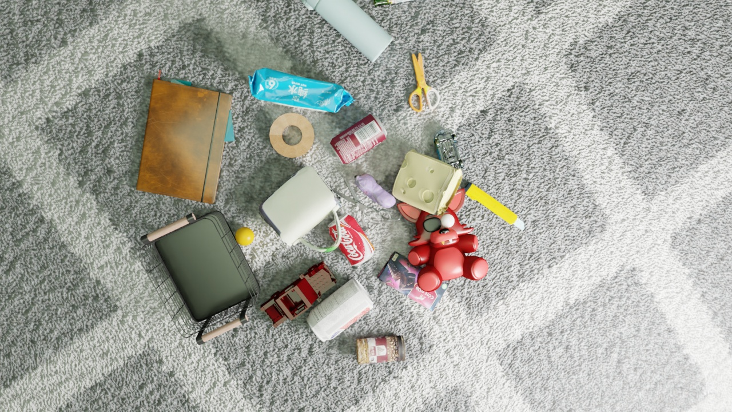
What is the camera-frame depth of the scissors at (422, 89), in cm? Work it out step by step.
Edges: (418, 52), (431, 109)
Physical span across the line of sight ≈ 12.5 cm
Apparent span = √((431 - 418)² + (109 - 52)²) = 58 px
Focal length ≈ 520 px
Distance = focal length × physical span / apparent span = 520 × 12.5 / 58 = 112.1 cm
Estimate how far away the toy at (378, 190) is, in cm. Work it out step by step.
Edges: (357, 175), (391, 207)
Physical span across the line of sight ≈ 10.0 cm
Apparent span = √((391 - 357)² + (207 - 175)²) = 47 px
Distance = focal length × physical span / apparent span = 520 × 10.0 / 47 = 110.6 cm
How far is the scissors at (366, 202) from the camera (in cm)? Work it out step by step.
Edges: (342, 177), (400, 221)
Physical span across the line of sight ≈ 15.4 cm
Apparent span = √((400 - 342)² + (221 - 177)²) = 73 px
Distance = focal length × physical span / apparent span = 520 × 15.4 / 73 = 109.7 cm
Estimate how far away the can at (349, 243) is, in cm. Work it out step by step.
Edges: (340, 217), (369, 259)
Physical span across the line of sight ≈ 11.0 cm
Apparent span = √((369 - 340)² + (259 - 217)²) = 51 px
Distance = focal length × physical span / apparent span = 520 × 11.0 / 51 = 112.2 cm
